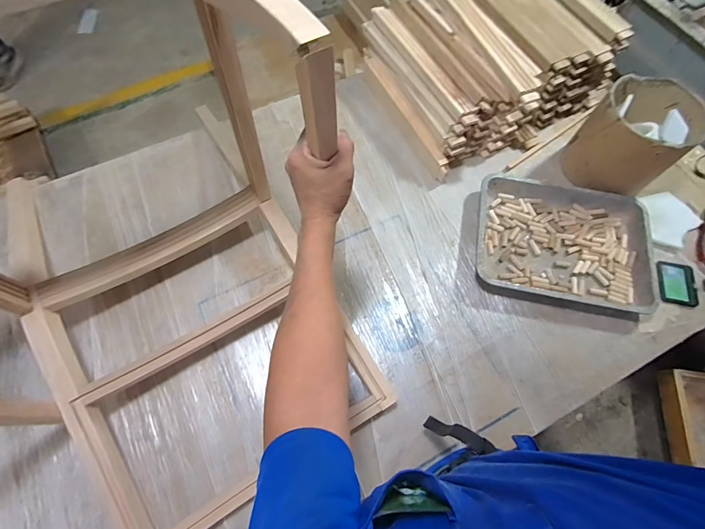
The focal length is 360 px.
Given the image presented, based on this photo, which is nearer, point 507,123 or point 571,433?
point 507,123

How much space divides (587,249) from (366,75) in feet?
2.378

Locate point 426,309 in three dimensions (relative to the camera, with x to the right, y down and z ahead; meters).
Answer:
(0.160, 0.098, 0.772)

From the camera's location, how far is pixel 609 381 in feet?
2.322

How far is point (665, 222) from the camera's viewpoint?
2.797 ft

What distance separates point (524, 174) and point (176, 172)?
2.854 feet

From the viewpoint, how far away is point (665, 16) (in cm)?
112.4

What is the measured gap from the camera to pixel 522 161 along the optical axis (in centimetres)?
93.9

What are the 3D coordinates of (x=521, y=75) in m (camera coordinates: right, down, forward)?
(0.368, -0.408, 0.792)

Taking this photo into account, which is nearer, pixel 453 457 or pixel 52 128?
pixel 453 457

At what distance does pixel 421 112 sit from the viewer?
2.906 feet

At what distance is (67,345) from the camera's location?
0.643 m

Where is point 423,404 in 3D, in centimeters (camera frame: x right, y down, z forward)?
(13.9, 27.6, 68.9)

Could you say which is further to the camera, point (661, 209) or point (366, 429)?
point (661, 209)

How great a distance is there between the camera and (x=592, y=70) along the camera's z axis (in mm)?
906

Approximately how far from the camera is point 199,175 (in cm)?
89.7

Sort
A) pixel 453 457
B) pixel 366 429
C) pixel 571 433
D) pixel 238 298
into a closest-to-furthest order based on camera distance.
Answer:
pixel 453 457
pixel 366 429
pixel 238 298
pixel 571 433

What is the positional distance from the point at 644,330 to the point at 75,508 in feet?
3.749

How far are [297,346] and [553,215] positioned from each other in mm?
756

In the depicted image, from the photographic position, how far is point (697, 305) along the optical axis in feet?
2.557

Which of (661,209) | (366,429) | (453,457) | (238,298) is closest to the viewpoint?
(453,457)

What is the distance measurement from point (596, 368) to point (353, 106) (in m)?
0.869

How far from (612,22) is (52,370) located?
4.586ft
